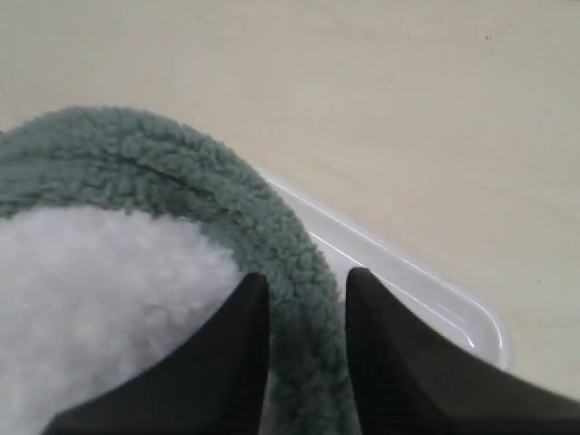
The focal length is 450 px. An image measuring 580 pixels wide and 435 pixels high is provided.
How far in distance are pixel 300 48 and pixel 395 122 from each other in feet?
0.324

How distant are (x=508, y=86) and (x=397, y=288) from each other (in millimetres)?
166

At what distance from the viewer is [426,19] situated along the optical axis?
0.348m

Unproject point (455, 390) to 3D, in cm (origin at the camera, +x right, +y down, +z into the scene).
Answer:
(2.3, 2.6, 6.1)

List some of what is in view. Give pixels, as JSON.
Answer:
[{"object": "green scarf", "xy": [173, 173]}]

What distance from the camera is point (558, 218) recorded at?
0.921ft

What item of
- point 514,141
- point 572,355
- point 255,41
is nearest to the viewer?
point 572,355

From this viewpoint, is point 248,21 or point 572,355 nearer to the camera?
point 572,355

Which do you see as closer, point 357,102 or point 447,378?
point 447,378

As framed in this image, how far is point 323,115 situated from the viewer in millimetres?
328

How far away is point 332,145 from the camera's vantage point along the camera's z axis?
318mm

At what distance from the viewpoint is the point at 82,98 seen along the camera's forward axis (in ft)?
1.181

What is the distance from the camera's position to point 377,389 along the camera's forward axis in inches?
3.31

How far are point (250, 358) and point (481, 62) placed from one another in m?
0.311

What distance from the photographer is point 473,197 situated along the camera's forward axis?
292 mm

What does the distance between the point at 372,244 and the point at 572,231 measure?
121mm

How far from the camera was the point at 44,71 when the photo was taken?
0.376m

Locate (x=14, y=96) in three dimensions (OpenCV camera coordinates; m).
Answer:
(-0.225, -0.085, 0.370)
